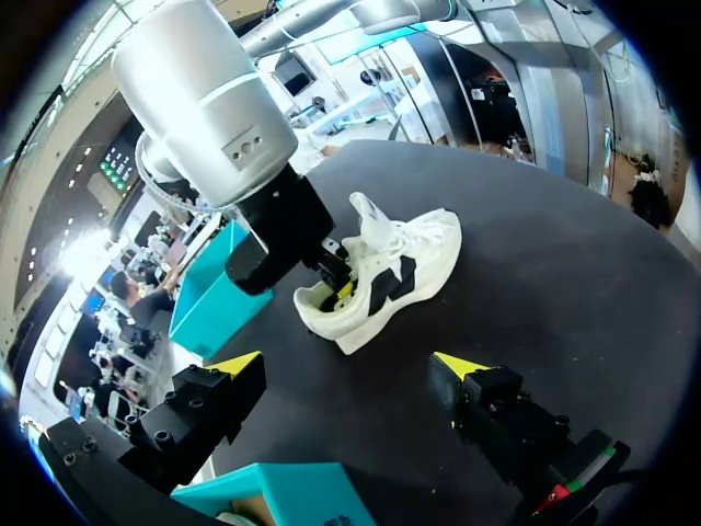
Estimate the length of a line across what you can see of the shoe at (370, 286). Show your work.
Real size ≈ 21.2 cm
Edges: (337, 344), (408, 222)
Apparent size = √((408 - 337)² + (344 - 222)²) = 141 px
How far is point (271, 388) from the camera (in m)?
0.380
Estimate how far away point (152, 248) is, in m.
4.565
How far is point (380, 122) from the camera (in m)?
3.661
